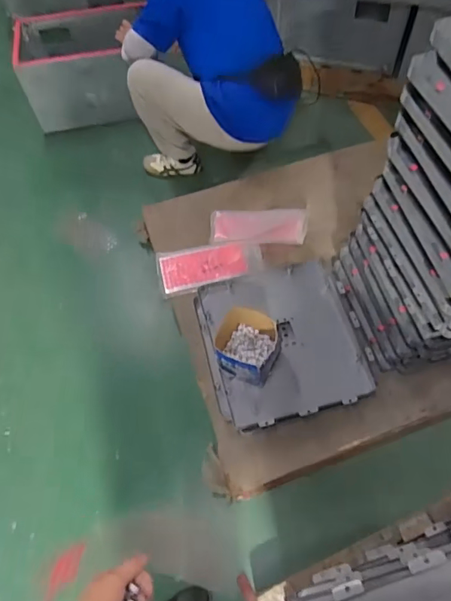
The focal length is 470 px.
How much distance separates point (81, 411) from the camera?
4.598ft

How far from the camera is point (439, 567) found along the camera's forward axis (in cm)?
60.1

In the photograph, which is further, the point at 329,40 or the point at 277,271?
the point at 329,40

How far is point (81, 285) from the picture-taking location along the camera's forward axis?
1.581 m

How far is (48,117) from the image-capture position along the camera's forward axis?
192.3 centimetres

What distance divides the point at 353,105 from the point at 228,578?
178.5 centimetres

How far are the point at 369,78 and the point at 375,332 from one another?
44.81 inches

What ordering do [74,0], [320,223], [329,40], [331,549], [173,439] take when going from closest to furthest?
[331,549] → [173,439] → [320,223] → [329,40] → [74,0]

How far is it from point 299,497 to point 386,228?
711 millimetres

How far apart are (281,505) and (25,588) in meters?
0.689

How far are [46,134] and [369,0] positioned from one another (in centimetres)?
134.6

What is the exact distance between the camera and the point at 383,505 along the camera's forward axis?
1.212 metres

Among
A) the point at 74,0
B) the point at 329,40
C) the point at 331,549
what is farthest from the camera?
the point at 74,0

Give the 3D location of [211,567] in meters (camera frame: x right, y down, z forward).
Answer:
(-0.036, 0.681, 1.210)

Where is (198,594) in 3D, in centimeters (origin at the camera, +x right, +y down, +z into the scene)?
(-6.5, 72.0, 116.0)

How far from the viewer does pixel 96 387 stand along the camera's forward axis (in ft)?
4.681

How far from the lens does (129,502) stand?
1313 millimetres

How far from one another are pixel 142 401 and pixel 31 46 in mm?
1576

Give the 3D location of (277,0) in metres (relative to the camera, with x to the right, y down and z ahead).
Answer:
(0.193, -1.103, 1.750)

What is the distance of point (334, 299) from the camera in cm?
135.7

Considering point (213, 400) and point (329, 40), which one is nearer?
point (213, 400)

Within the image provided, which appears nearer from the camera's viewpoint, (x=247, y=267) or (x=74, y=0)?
(x=247, y=267)

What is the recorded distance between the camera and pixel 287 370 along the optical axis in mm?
1252
